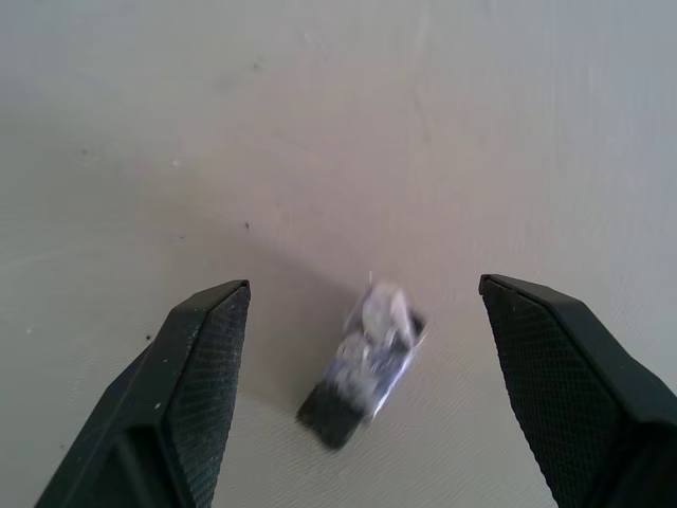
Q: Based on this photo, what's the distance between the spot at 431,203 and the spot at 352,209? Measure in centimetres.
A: 2.4 centimeters
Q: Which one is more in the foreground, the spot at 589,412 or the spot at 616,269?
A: The spot at 589,412
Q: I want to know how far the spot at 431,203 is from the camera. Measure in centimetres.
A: 12.8 centimeters
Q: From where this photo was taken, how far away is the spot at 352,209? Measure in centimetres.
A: 12.6 centimeters
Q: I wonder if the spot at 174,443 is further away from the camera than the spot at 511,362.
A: Nope
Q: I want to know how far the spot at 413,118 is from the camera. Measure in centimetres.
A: 13.7 centimeters
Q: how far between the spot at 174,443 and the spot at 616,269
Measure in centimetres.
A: 13.3 centimeters
